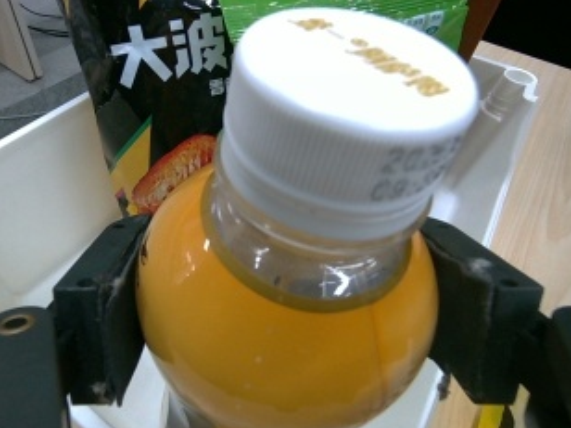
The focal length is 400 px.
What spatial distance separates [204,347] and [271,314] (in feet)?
0.04

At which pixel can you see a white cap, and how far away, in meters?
[345, 91], 0.048 meters

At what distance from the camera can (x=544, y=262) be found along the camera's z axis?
27.4 cm

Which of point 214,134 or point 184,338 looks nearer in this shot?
point 184,338

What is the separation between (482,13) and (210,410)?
209mm

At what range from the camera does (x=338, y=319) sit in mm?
66

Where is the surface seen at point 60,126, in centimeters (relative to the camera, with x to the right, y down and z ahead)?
(-10.8, -4.2, 18.2)

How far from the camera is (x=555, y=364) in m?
0.07

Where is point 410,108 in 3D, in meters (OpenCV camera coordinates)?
(0.014, -0.012, 0.048)

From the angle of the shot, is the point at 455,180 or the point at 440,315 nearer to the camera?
the point at 440,315

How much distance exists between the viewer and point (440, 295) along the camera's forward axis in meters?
0.09

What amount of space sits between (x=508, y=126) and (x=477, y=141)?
0.02m

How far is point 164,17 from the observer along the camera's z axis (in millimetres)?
146

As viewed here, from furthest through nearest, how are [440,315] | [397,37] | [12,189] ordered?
1. [12,189]
2. [440,315]
3. [397,37]

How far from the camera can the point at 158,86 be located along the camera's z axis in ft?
0.52

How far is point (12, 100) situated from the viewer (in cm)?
130.7

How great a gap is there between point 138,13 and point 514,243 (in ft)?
0.86

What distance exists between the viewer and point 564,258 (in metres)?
0.28
